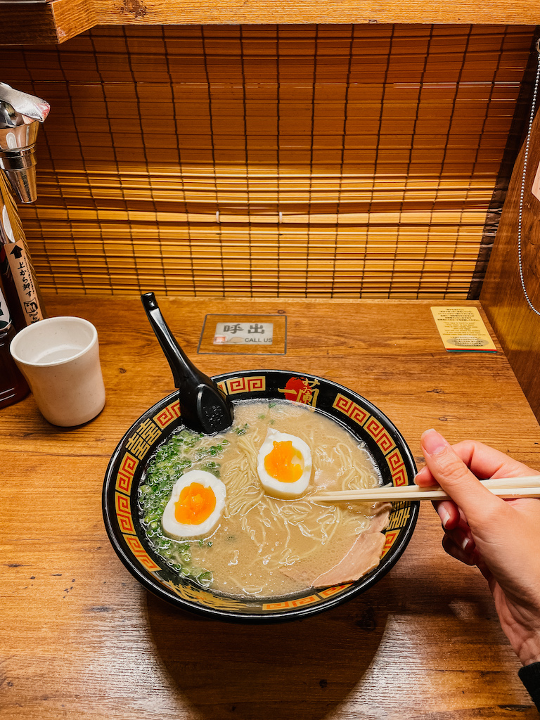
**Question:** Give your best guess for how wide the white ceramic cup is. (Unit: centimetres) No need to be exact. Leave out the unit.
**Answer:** 6

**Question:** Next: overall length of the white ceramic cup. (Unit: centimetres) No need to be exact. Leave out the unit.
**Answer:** 9

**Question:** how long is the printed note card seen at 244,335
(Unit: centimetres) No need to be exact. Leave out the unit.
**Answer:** 8

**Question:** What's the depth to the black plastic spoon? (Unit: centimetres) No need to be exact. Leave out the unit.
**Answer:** 54

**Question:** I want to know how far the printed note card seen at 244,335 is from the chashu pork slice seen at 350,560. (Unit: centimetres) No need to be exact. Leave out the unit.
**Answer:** 30

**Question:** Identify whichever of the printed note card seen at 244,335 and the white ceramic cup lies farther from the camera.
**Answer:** printed note card

